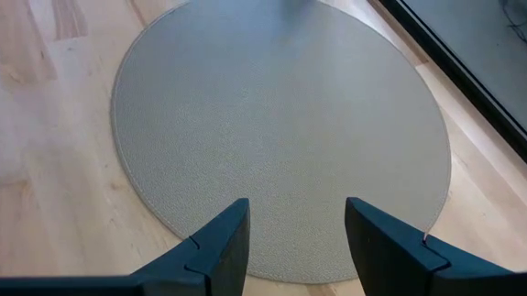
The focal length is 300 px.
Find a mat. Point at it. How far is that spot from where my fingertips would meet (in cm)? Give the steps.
Where the fingertips would meet: pixel (305, 213), depth ≈ 10.9 cm
Mat: pixel (278, 128), depth ≈ 31.0 cm
Ahead = object depth − fingertip depth = 31.0 − 10.9 = 20.1 cm
Right of the fingertips ≈ -0.9 cm
Down from the fingertips ≈ -5.4 cm
Straight-line distance = √(ahead² + right² + down²) = √(20.1² + (-0.9)² + (-5.4)²) = 20.8 cm
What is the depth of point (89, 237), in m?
0.23
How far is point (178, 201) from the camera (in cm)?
25.3
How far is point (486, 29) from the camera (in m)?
2.11
